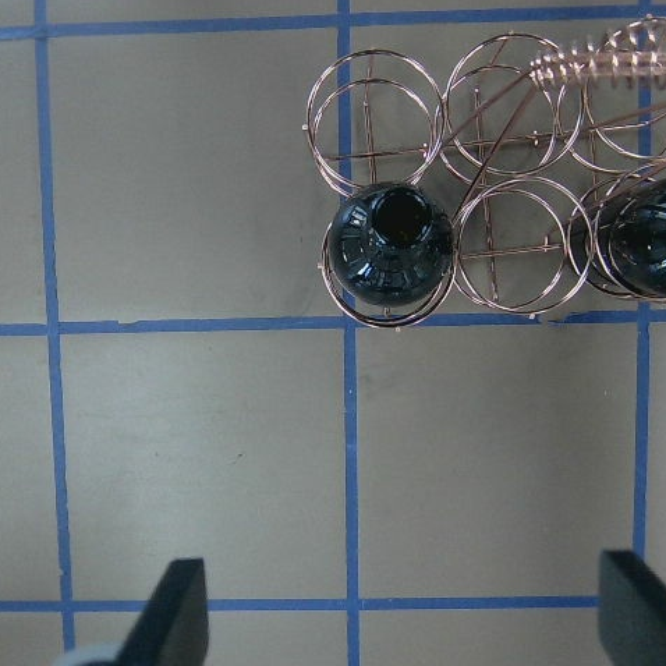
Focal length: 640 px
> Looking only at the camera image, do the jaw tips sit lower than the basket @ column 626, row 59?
yes
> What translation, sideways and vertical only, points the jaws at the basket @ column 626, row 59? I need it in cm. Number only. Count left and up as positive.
-7.1, 13.8
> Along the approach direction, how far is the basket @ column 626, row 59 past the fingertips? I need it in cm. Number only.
4.7
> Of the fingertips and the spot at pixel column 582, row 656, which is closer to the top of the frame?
the fingertips
